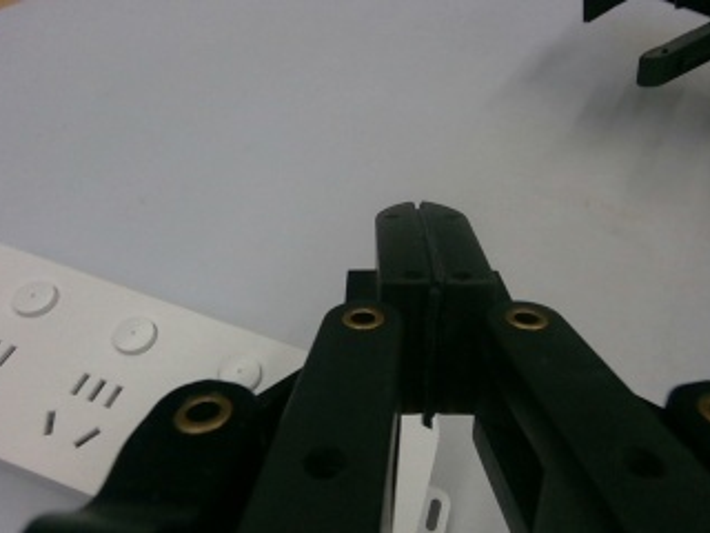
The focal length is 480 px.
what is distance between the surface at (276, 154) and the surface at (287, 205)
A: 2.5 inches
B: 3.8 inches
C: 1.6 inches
C
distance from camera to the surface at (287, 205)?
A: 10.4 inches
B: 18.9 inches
A
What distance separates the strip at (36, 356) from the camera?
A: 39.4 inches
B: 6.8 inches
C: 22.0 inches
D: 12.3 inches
B
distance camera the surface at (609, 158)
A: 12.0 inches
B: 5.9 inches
A
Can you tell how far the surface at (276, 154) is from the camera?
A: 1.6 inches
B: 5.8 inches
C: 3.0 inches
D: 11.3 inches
D
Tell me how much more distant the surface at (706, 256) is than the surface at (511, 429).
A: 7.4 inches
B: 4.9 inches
A
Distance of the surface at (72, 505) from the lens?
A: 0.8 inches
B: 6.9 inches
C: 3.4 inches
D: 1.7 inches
B
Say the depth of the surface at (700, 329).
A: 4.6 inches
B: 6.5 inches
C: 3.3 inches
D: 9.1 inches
D
